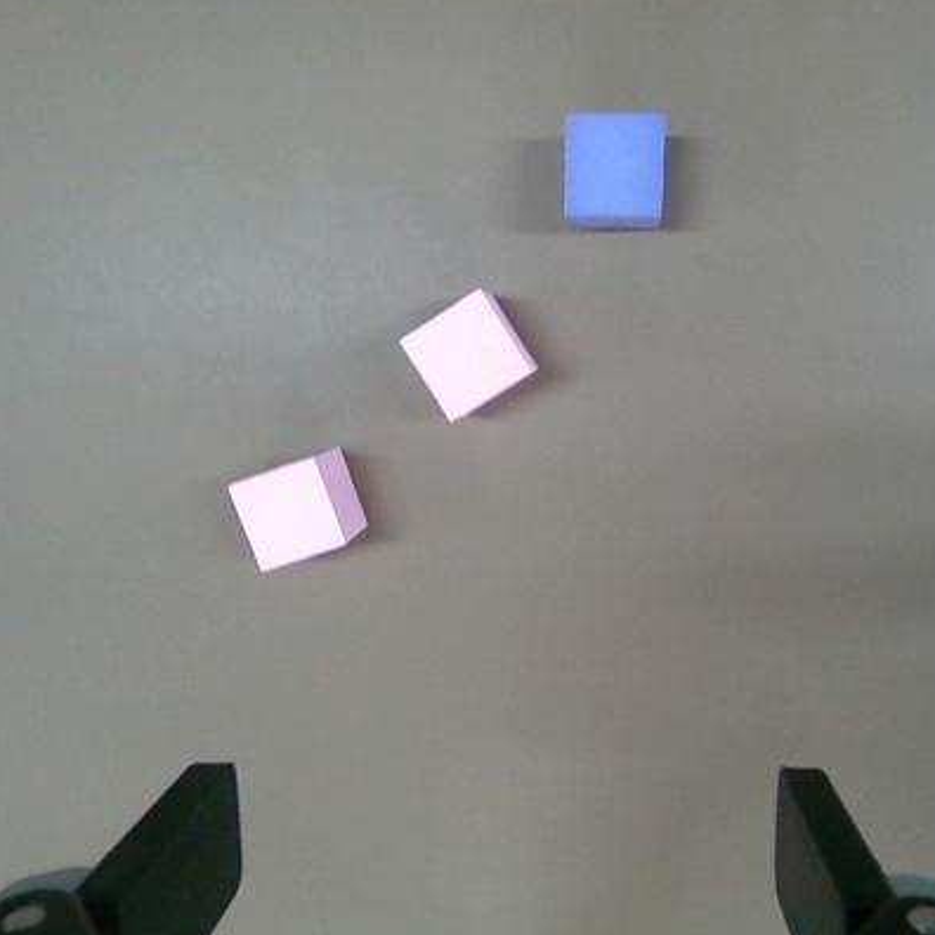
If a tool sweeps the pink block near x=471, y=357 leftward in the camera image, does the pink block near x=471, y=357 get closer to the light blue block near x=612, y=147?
no
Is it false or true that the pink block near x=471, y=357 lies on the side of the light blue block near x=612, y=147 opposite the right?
true
